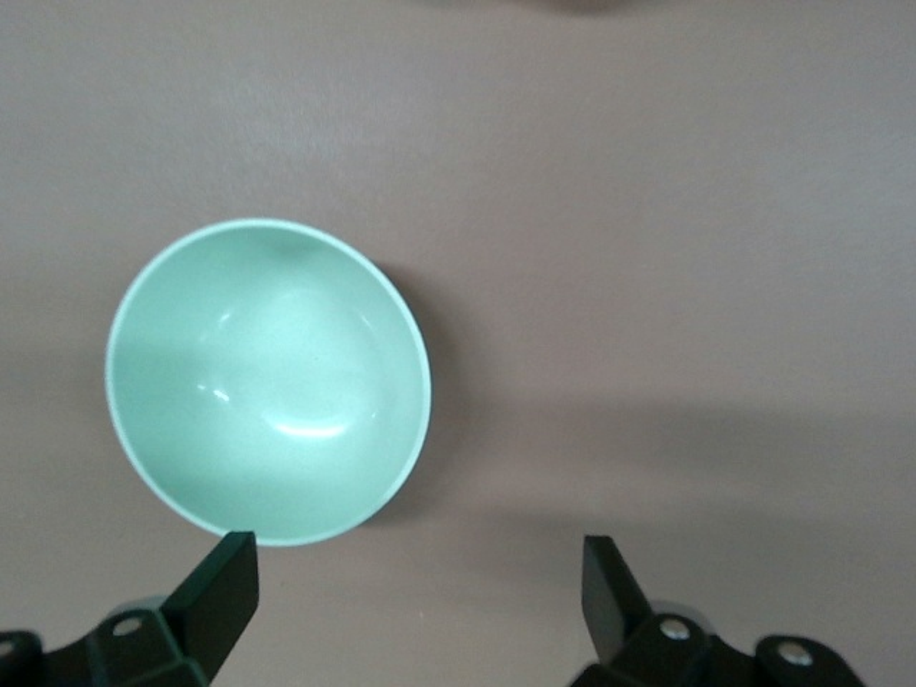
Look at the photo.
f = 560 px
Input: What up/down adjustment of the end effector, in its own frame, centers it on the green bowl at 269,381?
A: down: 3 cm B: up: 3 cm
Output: B
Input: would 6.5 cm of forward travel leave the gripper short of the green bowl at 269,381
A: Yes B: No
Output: A
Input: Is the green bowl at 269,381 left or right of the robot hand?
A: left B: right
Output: A
